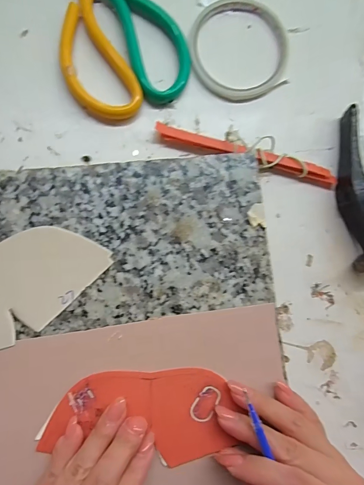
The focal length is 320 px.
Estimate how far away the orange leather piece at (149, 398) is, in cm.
22.5
